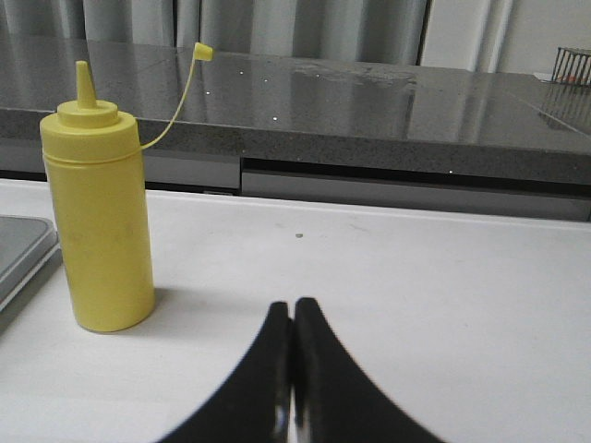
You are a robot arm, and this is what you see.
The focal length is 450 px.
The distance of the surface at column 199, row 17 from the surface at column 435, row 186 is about 76.8 cm.
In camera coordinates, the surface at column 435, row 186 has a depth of 59.5 cm.
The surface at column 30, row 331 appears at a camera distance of 35.5 cm.
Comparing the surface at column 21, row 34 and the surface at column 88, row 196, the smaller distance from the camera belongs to the surface at column 88, row 196.
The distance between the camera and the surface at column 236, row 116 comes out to 60.0 cm.
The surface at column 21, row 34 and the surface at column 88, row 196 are 106.2 cm apart.
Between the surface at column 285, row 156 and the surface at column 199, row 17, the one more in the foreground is the surface at column 285, row 156.
